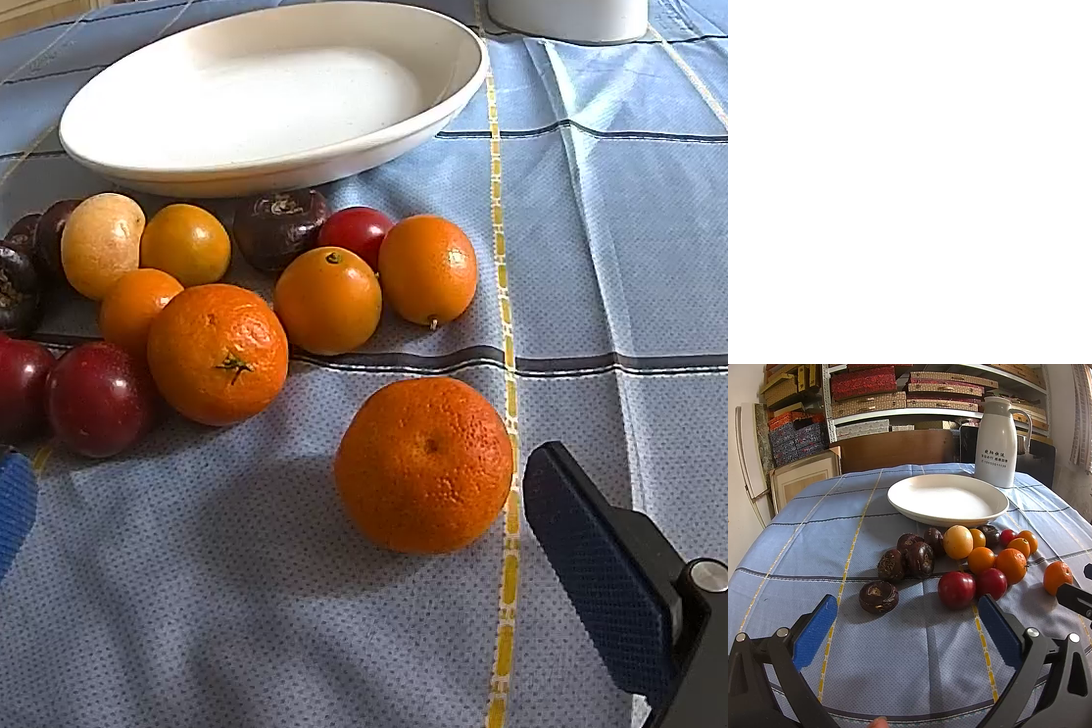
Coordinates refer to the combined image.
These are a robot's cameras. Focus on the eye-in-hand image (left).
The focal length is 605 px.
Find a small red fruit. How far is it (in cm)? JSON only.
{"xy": [355, 232], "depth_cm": 23.1}
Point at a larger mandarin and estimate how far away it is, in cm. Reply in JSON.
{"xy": [218, 355], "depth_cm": 17.7}
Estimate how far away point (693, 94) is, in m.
0.32
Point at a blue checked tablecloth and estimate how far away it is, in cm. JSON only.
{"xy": [720, 240], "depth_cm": 21.5}
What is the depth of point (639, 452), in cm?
15.6
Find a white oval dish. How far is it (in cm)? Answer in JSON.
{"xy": [270, 98], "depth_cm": 37.6}
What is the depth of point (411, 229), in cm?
21.2
